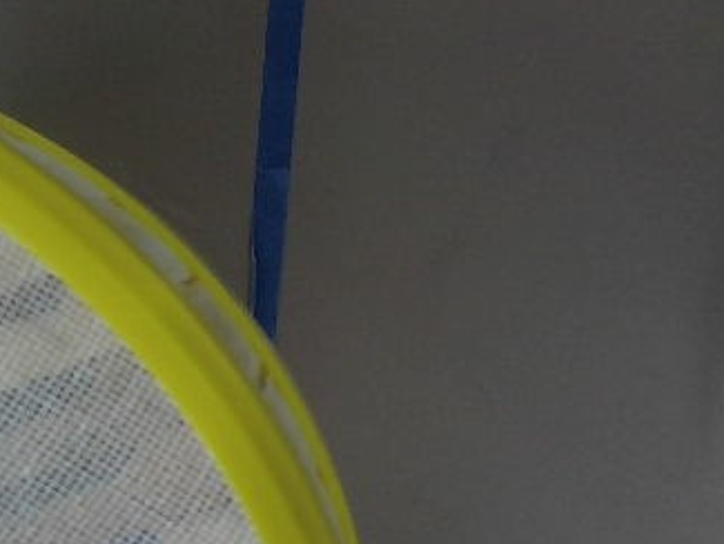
Of the spot at pixel column 174, row 179 and the spot at pixel column 223, row 513, which one is farther from the camera? That's the spot at pixel column 174, row 179.
I want to know how far the spot at pixel column 480, row 377 is from the camera. No need to be exact. That's 31 cm.
How far is the spot at pixel column 517, row 246 from where the picture was taken? No need to be exact. Roughly 31 cm.
What depth does the camera see the spot at pixel column 288, row 166 at? No need to be exact. Approximately 30 cm.
Would you say the spot at pixel column 502, row 516 sits under 10 cm away from the camera? no
is the spot at pixel column 335, row 451 further away than 20 cm from cam yes
